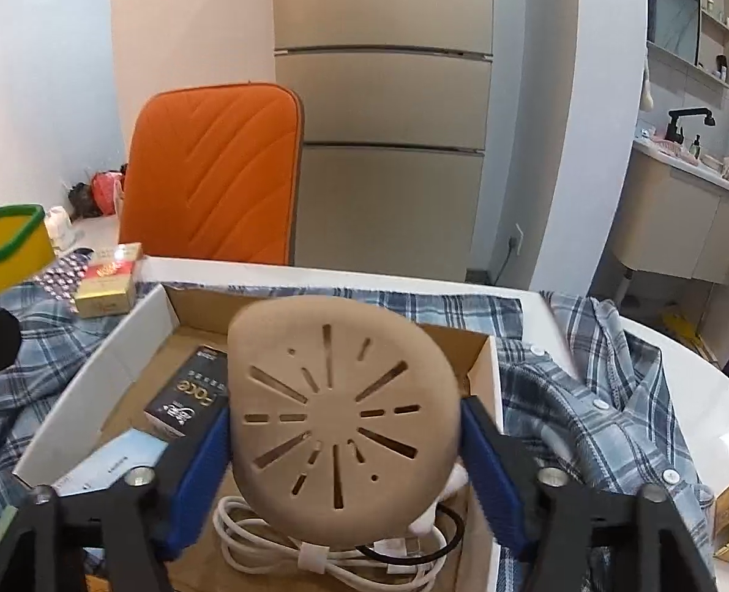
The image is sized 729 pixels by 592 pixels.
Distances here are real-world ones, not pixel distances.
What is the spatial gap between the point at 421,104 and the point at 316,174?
1.037 feet

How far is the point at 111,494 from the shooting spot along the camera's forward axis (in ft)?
0.194

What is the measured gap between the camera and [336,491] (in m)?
0.093

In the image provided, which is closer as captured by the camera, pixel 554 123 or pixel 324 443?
pixel 324 443

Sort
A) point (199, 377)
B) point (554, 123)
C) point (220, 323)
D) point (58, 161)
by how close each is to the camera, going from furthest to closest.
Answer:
point (58, 161) > point (554, 123) > point (220, 323) > point (199, 377)

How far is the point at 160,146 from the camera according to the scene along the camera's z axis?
17.13 inches

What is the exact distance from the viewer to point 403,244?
1.016m

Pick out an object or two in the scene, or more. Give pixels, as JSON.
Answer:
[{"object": "coiled white cable", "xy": [334, 562]}]

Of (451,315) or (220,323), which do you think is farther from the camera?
(451,315)

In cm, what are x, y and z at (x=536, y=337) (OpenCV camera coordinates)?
(14.7, 3.5, 29.5)

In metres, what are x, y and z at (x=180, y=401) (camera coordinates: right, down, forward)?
(-0.107, 0.062, 0.195)

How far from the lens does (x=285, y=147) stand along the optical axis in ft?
1.146

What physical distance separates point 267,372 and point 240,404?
0.49 inches

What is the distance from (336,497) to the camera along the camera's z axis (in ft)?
0.303

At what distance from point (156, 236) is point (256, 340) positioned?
0.479 m

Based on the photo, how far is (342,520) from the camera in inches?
3.54

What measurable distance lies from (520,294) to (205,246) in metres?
0.369

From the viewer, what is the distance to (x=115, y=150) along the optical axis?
250.5cm
